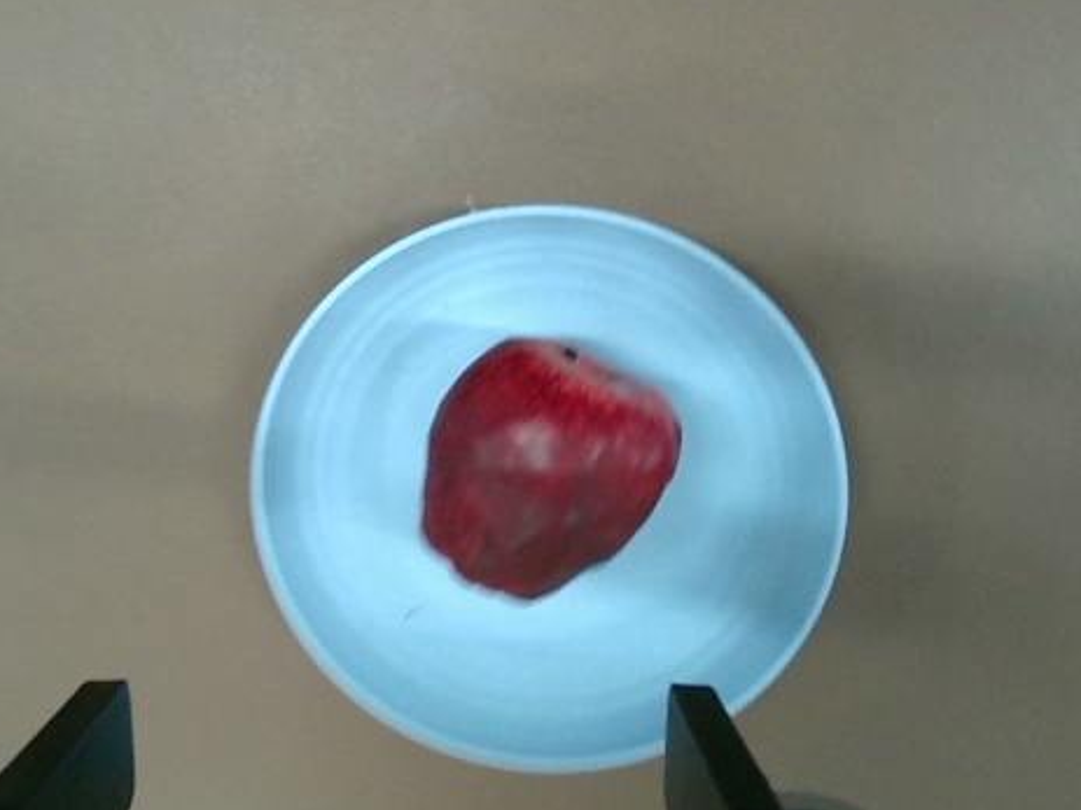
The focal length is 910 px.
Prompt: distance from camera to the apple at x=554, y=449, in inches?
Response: The depth is 10 in.

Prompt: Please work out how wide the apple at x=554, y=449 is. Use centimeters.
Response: Probably around 7 cm.

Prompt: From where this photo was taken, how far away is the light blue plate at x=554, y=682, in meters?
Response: 0.33 m from the camera.

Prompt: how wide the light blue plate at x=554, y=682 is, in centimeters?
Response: It's about 20 cm across.

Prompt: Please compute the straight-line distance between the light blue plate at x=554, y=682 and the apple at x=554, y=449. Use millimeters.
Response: Somewhere around 123 mm.

